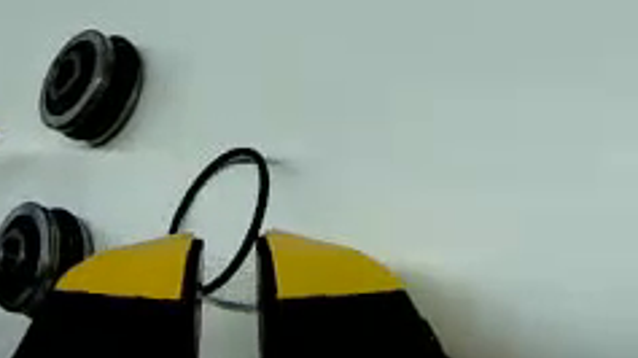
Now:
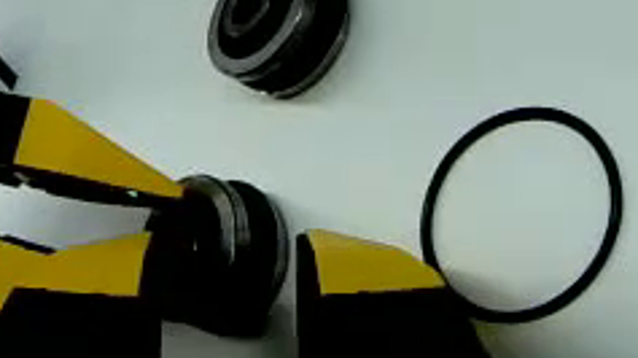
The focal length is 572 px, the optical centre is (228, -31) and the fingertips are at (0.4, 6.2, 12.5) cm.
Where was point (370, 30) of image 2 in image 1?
[162, 91]
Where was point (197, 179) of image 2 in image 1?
[28, 206]
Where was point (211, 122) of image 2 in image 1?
[44, 164]
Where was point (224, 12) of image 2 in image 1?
[50, 79]
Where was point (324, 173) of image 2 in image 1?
[119, 202]
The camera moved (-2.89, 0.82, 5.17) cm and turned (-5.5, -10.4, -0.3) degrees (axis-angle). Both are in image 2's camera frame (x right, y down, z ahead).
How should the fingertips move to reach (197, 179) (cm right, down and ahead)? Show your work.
In image 1: (28, 206)
Lens distortion: too large to triangulate
Depth ≈ 14.6 cm
Right of the camera ≈ -0.8 cm
Down from the camera ≈ 5.6 cm
From the fingertips = (right, down, depth) - fingertips = (-0.8, 5.6, 14.6) - (0.4, 6.2, 12.5) = (-1.2, -0.6, 2.1) cm
Between the fingers? no
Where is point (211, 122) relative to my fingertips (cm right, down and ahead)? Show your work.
In image 1: (44, 164)
Lens distortion: too large to triangulate
Depth ≈ 18.5 cm
Right of the camera ≈ -0.6 cm
Down from the camera ≈ 5.1 cm
From the fingertips = (right, down, depth) - fingertips = (-0.6, 5.1, 18.5) - (0.4, 6.2, 12.5) = (-1.0, -1.1, 6.0) cm
Between the fingers? no
